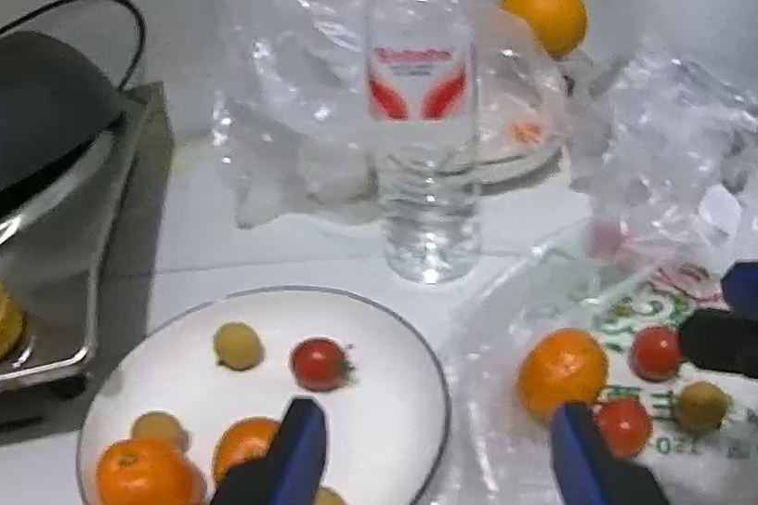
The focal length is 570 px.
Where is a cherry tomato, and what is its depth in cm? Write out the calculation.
Pixel: (320, 363)
Endpoints: (309, 337), (331, 392)
Span in pixels = √((331 − 309)² + (392 − 337)²) = 59 px
Actual span ≈ 2.9 cm
Depth = focal length × actual span ÷ span in pixels = 570 × 2.9 ÷ 59 = 28.0 cm
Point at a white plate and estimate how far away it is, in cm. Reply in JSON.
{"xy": [411, 361], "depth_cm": 27.4}
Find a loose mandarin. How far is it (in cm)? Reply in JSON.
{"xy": [564, 375], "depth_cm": 24.5}
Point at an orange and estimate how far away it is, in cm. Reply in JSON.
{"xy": [545, 15], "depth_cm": 53.8}
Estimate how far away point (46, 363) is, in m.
0.222
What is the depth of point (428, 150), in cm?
31.3
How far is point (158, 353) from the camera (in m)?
0.280
